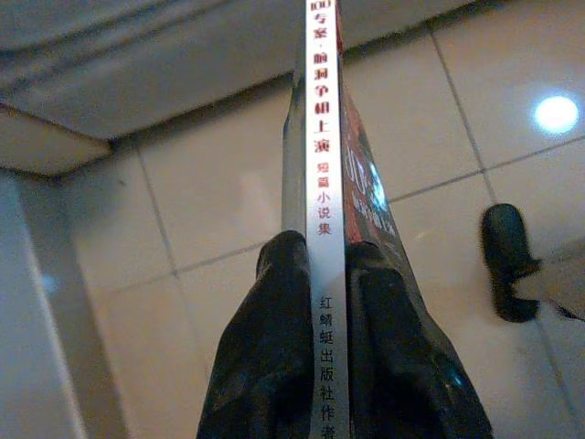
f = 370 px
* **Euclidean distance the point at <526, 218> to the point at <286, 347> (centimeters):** 65.1
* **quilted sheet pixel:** quilted sheet not found
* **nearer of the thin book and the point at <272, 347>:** point at <272, 347>
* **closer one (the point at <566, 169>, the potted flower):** not in the image
